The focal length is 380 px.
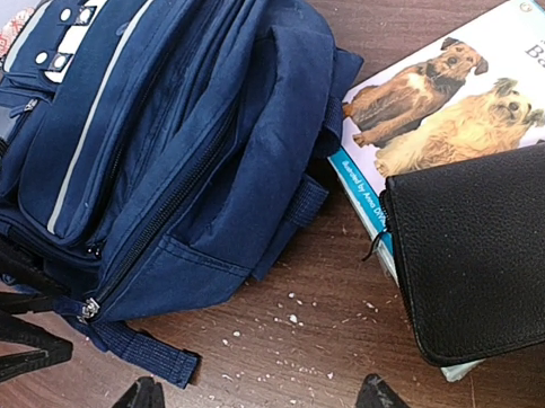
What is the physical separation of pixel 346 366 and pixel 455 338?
8.3cm

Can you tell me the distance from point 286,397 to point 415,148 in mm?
176

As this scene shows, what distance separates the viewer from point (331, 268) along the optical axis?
24.5 centimetres

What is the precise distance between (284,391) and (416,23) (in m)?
0.310

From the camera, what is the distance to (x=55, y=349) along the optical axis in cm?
18.4

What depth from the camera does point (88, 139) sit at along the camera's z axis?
0.765ft

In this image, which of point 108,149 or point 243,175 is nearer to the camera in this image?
point 243,175

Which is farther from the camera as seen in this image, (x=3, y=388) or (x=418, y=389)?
(x=3, y=388)

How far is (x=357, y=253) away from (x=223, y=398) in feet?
0.431

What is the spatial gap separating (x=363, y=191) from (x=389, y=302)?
0.234ft

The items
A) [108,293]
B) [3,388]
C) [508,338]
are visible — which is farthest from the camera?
[3,388]

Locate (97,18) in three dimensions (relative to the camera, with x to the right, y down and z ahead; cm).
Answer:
(-15.7, -16.8, 29.3)

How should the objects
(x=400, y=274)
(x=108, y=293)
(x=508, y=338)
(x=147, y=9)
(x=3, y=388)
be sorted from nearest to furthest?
(x=508, y=338), (x=400, y=274), (x=108, y=293), (x=147, y=9), (x=3, y=388)

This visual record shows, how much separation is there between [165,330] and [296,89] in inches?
7.54

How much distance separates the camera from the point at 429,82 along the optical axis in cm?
24.3

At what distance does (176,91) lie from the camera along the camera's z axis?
0.209 meters

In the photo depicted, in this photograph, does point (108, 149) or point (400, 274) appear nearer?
point (400, 274)

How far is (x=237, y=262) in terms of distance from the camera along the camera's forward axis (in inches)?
8.01

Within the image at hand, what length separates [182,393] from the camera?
242mm

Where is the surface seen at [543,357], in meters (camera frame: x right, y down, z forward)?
(0.166, 0.094, 0.181)

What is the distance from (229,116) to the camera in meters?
0.184

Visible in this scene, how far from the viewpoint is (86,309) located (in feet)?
0.690

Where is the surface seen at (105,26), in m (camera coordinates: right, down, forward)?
(-0.141, -0.151, 0.279)
